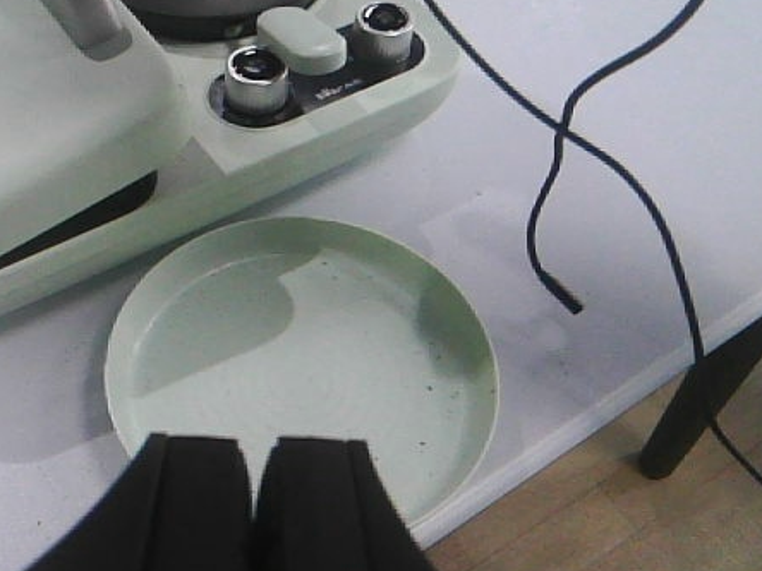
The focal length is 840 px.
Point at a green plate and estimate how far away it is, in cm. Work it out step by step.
Location: (275, 328)
Endpoints: (122, 309), (497, 402)
Span in the image = √((497 − 122)² + (402 − 309)²) = 386 px
True span ≈ 18.6 cm
Depth = focal length × true span ÷ span in the image = 840 × 18.6 ÷ 386 = 40.5 cm
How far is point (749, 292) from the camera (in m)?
0.46
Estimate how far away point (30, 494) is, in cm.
37.7
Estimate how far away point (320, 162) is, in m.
0.46
